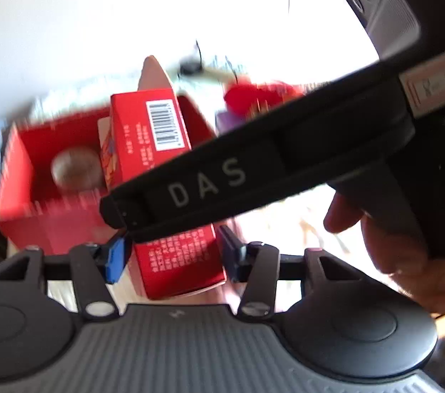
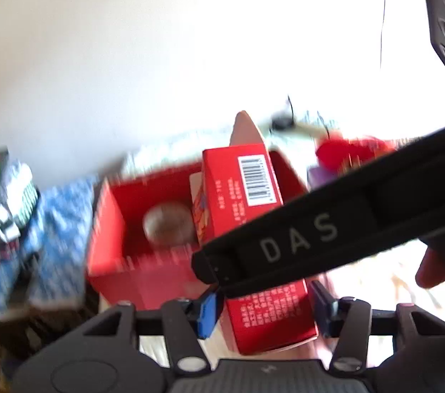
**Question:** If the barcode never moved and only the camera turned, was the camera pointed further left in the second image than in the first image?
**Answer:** Yes.

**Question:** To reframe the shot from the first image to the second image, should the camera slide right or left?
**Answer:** Left.

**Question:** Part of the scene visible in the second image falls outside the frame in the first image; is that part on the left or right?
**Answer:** Left.

